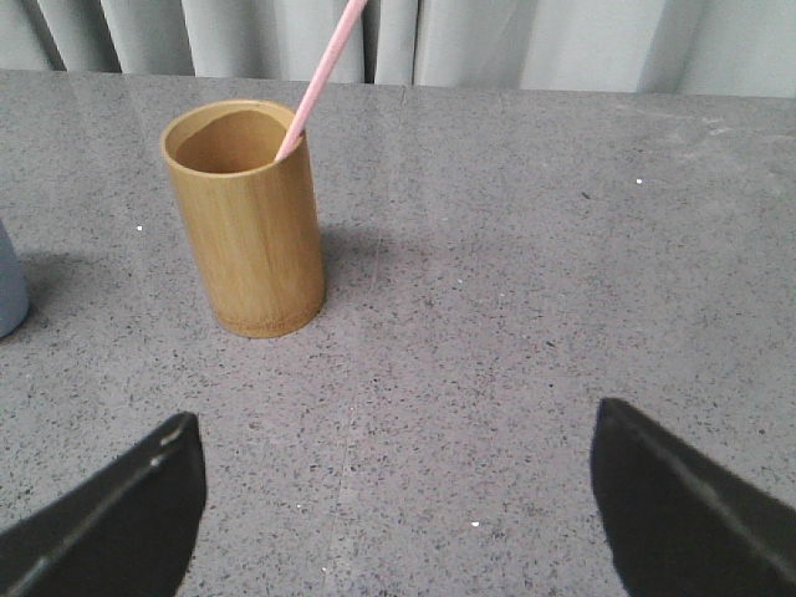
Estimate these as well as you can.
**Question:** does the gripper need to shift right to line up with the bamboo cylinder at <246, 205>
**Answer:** no

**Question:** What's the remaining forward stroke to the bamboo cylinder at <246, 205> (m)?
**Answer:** That'd be 0.215 m.

